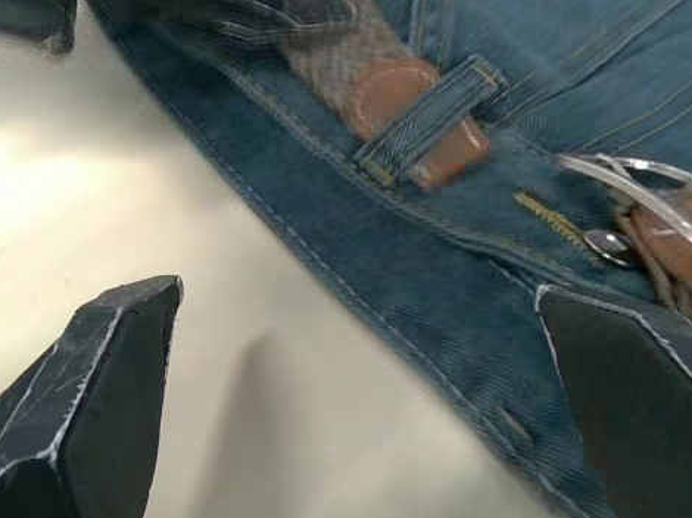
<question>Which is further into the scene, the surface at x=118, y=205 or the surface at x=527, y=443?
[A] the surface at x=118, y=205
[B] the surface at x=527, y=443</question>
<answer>A</answer>
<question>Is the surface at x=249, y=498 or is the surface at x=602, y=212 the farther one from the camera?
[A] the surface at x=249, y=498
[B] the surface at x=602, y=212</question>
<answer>B</answer>
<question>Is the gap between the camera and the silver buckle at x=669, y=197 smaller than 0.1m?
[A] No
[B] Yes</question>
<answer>A</answer>
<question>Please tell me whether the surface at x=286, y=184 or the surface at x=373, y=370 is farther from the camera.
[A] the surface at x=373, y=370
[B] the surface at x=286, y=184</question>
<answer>B</answer>
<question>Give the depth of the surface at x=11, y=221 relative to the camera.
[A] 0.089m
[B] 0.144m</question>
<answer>B</answer>
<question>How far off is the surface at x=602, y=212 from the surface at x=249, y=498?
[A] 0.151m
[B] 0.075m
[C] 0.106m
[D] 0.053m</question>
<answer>C</answer>
